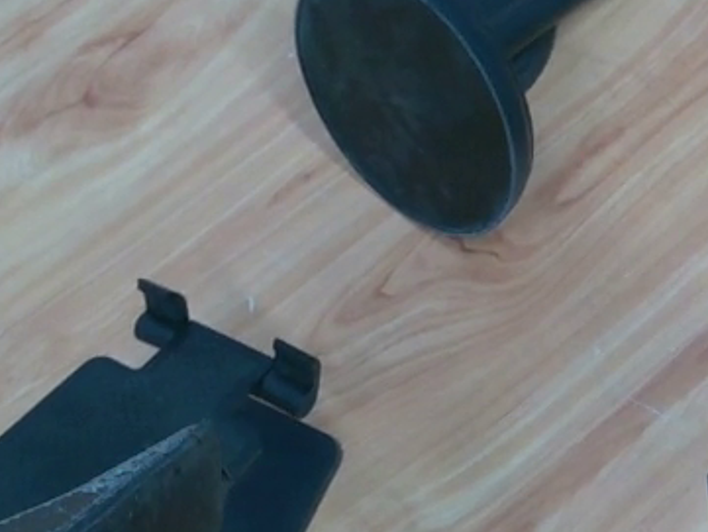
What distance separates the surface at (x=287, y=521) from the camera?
334 millimetres
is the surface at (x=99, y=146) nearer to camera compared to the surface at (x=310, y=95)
Nope
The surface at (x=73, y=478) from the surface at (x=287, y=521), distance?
103 millimetres
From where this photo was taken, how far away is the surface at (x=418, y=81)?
313 millimetres
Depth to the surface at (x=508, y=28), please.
363 millimetres
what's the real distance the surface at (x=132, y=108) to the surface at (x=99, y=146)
24 millimetres
